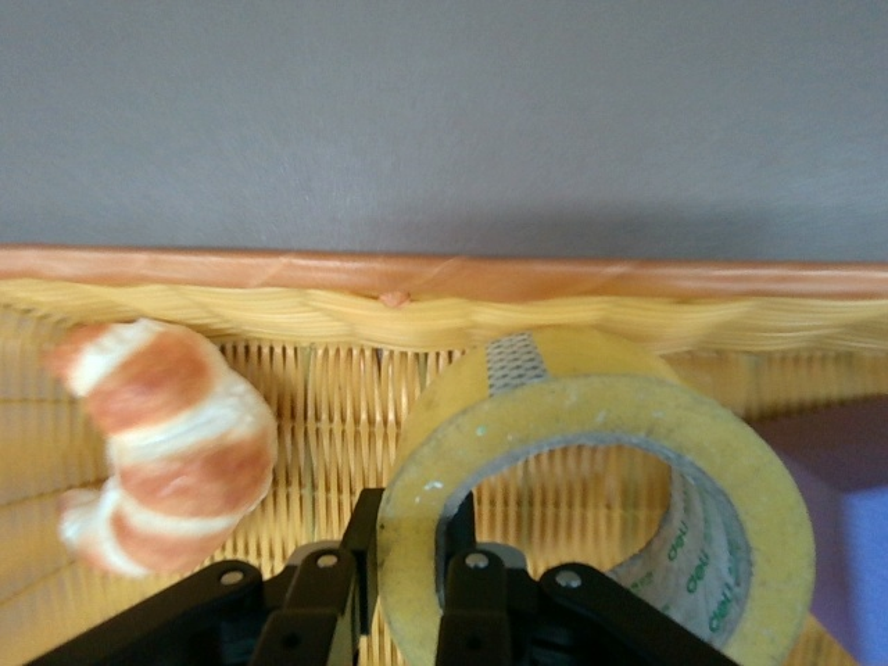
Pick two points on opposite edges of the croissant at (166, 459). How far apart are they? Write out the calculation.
Physical span ≈ 9.2 cm
Edges: (157, 321), (174, 573)
Span in pixels = sqrt((174 - 157)^2 + (573 - 321)^2) = 253 px
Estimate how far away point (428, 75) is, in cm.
19.9
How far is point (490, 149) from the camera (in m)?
0.20
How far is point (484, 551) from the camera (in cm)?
12.1
